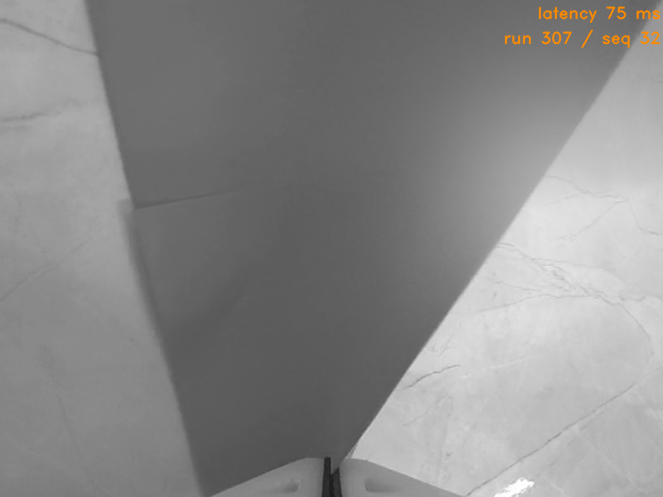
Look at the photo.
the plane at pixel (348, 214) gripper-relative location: right: 0.4 cm, then up: 3.9 cm, then forward: 3.8 cm
